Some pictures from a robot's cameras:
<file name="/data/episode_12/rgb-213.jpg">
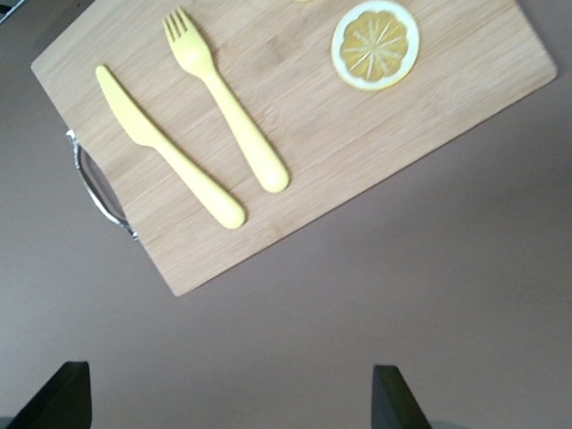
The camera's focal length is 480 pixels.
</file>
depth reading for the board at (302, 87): 346 mm
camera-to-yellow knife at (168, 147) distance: 378 mm
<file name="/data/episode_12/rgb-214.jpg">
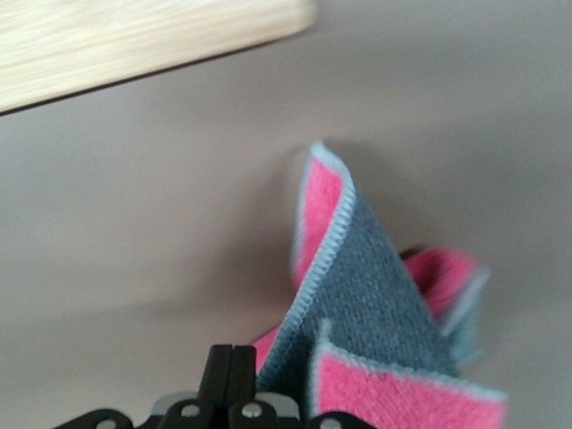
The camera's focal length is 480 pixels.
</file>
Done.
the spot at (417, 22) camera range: 183 mm
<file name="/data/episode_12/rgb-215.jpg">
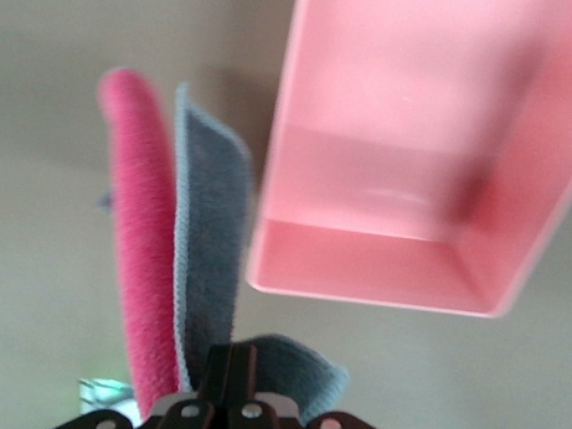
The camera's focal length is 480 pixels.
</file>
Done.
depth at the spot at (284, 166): 473 mm
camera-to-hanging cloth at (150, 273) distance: 195 mm
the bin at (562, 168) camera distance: 388 mm
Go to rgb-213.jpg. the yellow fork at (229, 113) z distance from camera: 360 mm
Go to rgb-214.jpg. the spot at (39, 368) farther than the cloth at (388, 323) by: 45 mm
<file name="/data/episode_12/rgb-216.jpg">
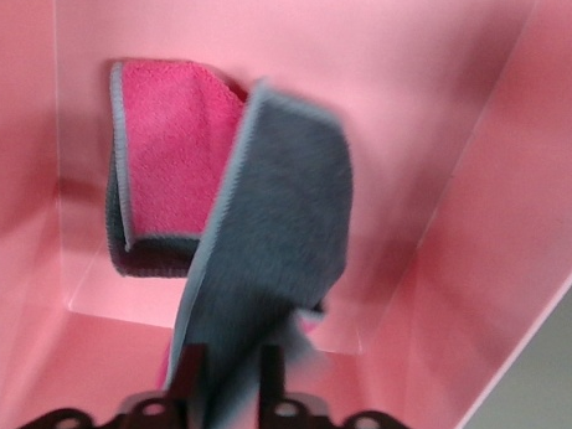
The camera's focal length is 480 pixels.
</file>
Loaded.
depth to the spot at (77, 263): 302 mm
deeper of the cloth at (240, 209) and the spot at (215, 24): the spot at (215, 24)
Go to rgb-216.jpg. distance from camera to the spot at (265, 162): 203 mm
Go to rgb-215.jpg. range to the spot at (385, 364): 647 mm
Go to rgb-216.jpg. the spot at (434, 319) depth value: 269 mm
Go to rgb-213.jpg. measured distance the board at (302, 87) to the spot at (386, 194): 101 mm
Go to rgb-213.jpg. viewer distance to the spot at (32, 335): 479 mm
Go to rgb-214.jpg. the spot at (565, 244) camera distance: 226 mm
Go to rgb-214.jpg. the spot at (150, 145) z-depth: 187 mm
